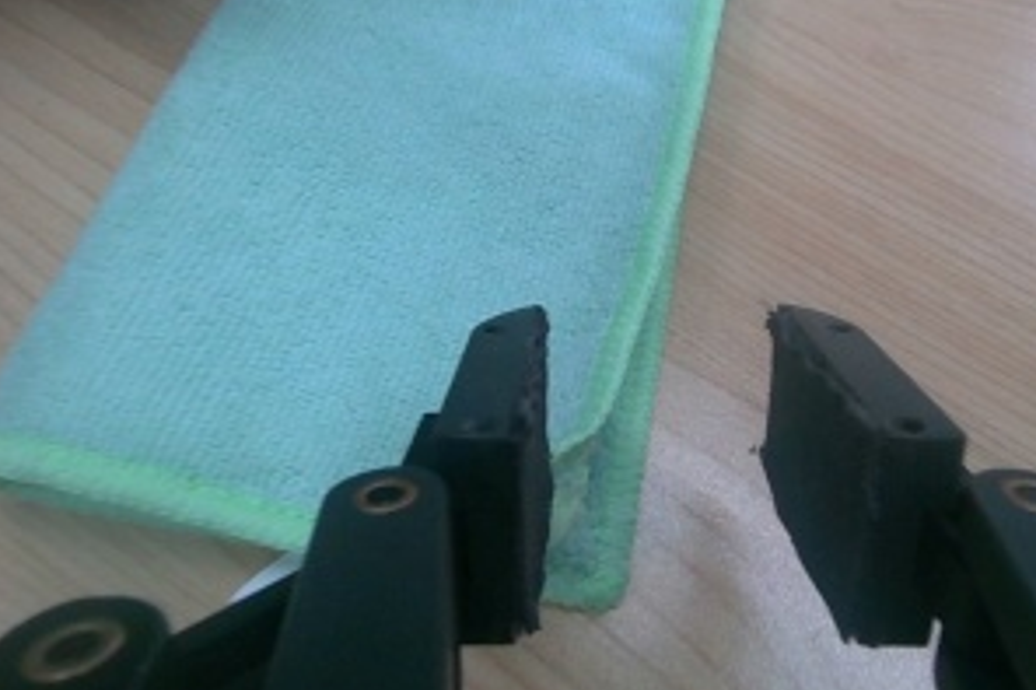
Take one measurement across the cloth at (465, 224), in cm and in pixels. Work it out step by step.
True span ≈ 12.8 cm
Endpoints: (124, 165), (673, 260)
Span in the image = √((673 − 124)² + (260 − 165)²) = 557 px
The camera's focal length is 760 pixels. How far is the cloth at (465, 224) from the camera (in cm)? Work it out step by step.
Depth = focal length × true span / span in the image = 760 × 12.8 / 557 = 17.5 cm
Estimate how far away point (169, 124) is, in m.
0.181
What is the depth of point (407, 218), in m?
0.173
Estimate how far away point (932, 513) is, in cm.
7.3
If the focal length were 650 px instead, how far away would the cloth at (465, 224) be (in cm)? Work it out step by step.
Depth = focal length × true span / span in the image = 650 × 12.8 / 557 = 14.9 cm
